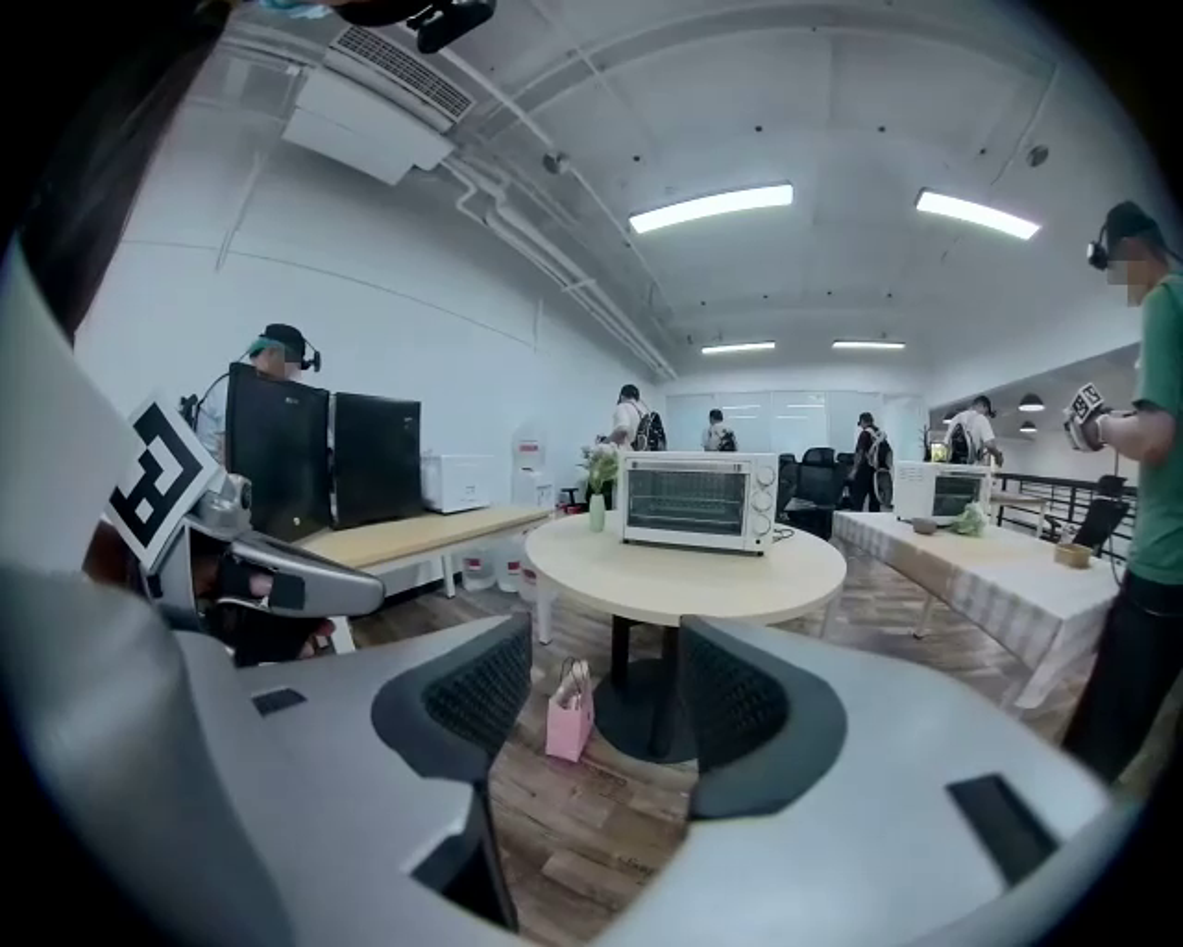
Prompt: Could you tell me the width of the toaster oven near (x=695, y=502)? Give it in inches. Just the number.
Response: 10.6

Prompt: longest dimension the toaster oven near (x=695, y=502)
Give it in inches. Just the number.
Response: 17.4

Prompt: How far into the scene is the toaster oven near (x=695, y=502), counting from the camera? Give it in inches. Just the number.
Response: 30.8

